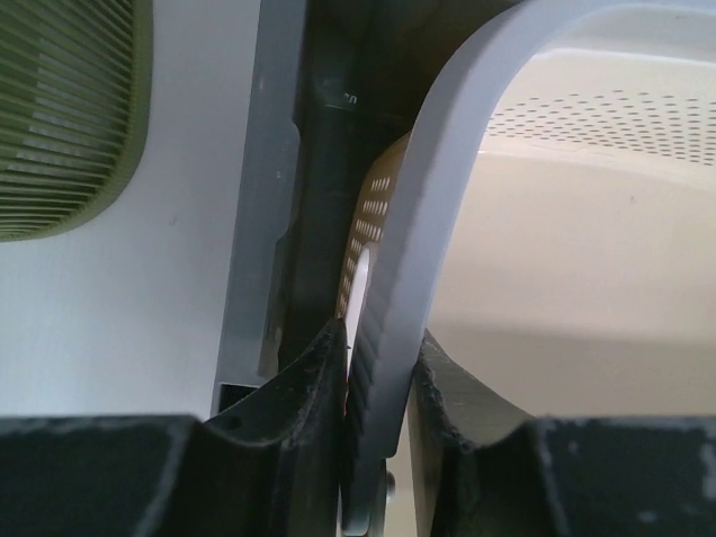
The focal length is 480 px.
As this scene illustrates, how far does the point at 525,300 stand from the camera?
318 mm

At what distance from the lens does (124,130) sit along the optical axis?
27.5cm

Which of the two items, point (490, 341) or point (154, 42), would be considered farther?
point (490, 341)

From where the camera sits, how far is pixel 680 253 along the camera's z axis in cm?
32.4

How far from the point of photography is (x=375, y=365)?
0.103 metres

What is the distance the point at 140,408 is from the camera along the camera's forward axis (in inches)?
12.36

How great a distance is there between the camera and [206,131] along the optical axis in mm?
293

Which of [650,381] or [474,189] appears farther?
[650,381]

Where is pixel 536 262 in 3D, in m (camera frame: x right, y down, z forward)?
(0.118, -0.004, 0.314)

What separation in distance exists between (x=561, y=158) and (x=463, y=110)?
0.753ft

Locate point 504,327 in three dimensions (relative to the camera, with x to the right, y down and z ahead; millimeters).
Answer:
(99, 39, 320)

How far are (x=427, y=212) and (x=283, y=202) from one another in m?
0.067

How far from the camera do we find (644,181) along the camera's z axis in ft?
1.013

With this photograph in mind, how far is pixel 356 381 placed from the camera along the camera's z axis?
0.109m

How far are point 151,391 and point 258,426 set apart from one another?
0.273 m

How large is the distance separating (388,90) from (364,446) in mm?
237

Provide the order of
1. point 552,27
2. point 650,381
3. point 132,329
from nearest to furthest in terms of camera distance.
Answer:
point 552,27
point 132,329
point 650,381

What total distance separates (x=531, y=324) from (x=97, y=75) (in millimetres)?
291

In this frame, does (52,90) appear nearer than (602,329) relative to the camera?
Yes

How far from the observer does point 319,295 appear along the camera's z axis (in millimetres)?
313

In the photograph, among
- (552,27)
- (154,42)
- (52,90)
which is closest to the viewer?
(552,27)

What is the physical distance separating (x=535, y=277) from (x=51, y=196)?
0.283 metres

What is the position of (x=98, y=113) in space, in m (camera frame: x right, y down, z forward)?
(-0.130, -0.078, 0.249)
